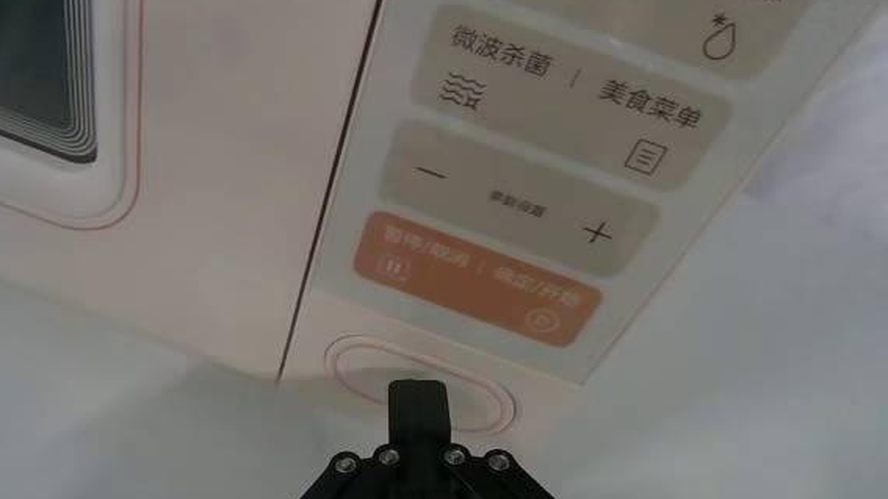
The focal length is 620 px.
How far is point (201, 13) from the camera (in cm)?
12.9
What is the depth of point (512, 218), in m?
0.138
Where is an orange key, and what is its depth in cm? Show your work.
Position in the image: (473, 279)
Edge pixels: (360, 240), (587, 321)
Size in pixels = √((587 - 360)² + (321 - 240)²) = 241 px
Physical size ≈ 5.9 cm
Depth = focal length × physical size / size in pixels = 620 × 5.9 / 241 = 15.2 cm
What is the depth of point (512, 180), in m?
0.132
